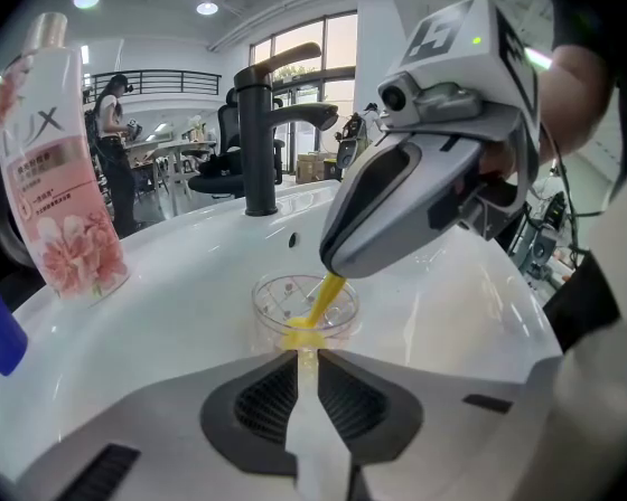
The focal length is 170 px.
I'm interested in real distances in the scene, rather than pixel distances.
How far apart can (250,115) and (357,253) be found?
193 millimetres

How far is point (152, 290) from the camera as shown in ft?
0.295

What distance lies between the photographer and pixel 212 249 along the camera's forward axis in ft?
0.459

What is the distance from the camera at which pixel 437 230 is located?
0.250ft

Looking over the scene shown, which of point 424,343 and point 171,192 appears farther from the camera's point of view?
point 171,192

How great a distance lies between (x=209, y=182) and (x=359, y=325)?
3.427 feet

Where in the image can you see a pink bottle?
(55,190)

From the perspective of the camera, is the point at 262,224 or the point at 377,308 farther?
the point at 377,308

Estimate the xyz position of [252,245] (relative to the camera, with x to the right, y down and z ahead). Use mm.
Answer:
(-62, -6, 166)

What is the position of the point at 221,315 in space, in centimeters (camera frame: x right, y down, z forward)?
(-8.2, 5.7, 13.0)

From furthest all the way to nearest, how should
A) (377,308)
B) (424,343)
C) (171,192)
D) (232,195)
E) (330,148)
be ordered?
(330,148) > (171,192) > (232,195) > (377,308) > (424,343)

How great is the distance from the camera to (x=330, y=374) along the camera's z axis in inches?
3.28

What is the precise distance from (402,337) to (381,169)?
0.215m

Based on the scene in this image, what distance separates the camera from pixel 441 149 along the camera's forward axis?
0.068m

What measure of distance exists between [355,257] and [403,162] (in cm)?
7.5

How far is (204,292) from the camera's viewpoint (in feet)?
0.392

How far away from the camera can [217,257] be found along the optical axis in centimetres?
13.7

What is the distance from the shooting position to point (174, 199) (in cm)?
137.8

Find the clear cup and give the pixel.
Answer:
(274, 301)
